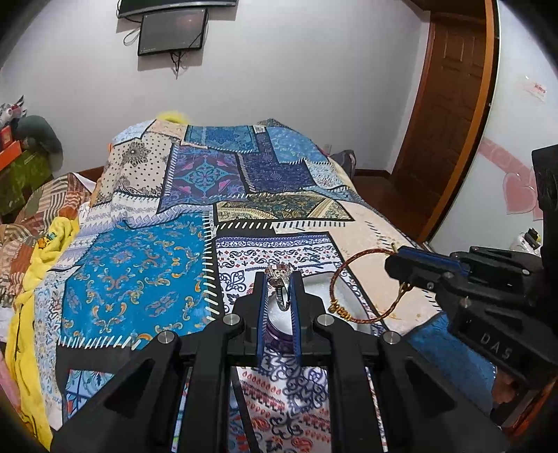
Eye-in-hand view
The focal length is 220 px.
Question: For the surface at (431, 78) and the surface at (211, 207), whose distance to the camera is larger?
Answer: The surface at (431, 78).

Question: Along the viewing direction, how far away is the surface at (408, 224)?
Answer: Approx. 5.0ft.

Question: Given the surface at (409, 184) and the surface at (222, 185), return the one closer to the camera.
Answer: The surface at (222, 185).

